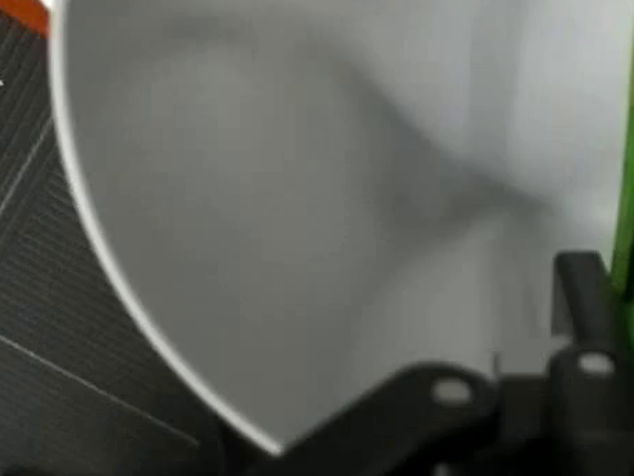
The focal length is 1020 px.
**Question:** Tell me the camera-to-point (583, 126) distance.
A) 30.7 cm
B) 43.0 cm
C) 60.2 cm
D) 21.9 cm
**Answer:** D

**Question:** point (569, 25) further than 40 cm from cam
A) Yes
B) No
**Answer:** B

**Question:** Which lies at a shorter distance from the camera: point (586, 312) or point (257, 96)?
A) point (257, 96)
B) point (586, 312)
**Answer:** B

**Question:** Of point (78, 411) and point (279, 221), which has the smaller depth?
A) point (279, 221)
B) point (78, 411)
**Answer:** A

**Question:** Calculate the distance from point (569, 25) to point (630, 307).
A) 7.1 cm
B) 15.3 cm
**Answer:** A

